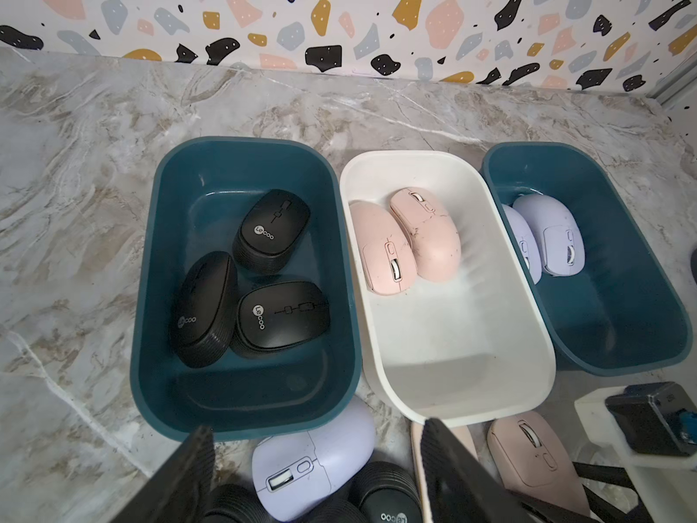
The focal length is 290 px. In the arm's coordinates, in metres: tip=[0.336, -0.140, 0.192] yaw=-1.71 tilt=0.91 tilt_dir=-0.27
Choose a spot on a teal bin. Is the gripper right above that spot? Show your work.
Teal bin: at (255, 398)
Spot straight below the gripper: (285, 427)
Gap right in the picture ≈ -0.022 m
Gap up in the picture ≈ 0.020 m
Picture right, in the arm's axes = (cos(yaw), sin(yaw)) = (cos(-1.71), sin(-1.71)) = (-0.139, -0.990)
Picture up, in the arm's axes = (-sin(yaw), cos(yaw)) = (0.990, -0.139)
Move = gap right × picture right + gap up × picture up = -0.022 × (-0.139, -0.990) + 0.020 × (0.990, -0.139) = (0.023, 0.019) m
Target = tip + move = (0.336, -0.140) + (0.023, 0.019) = (0.359, -0.121) m
Length of the move = √(0.023² + 0.019²) = 0.030 m
Lined up (within 0.02 m)? 0.030 ≥ 0.02, so no
